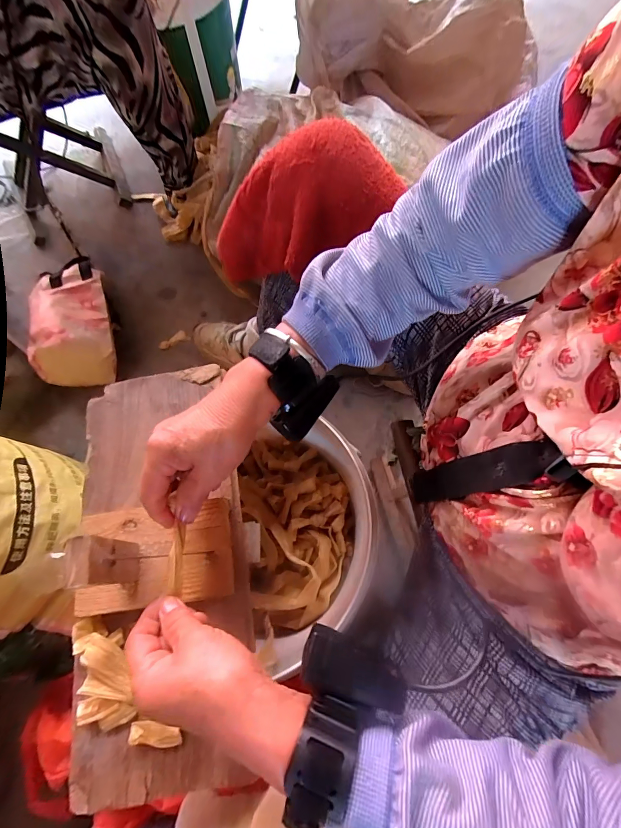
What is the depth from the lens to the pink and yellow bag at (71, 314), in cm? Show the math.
Edges: (76, 257), (76, 387)
True span parallel to the image plane ≈ 27.3 cm
Apparent span = 387 − 257 = 130 px
Focal length ≈ 380 px
Distance from the camera = focal length × true span ÷ apparent span = 380 × 27.3 ÷ 130 = 79.8 cm
